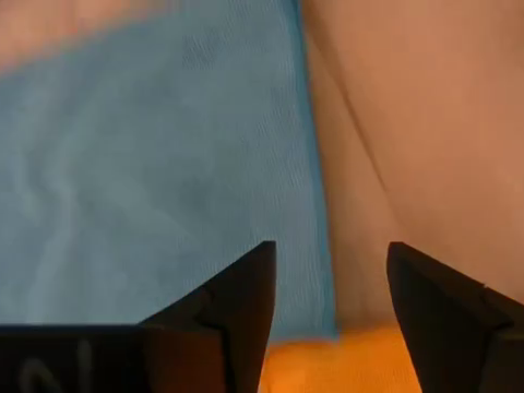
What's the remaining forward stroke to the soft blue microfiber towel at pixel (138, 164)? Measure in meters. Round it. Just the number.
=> 0.10
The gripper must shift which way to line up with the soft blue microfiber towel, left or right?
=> left
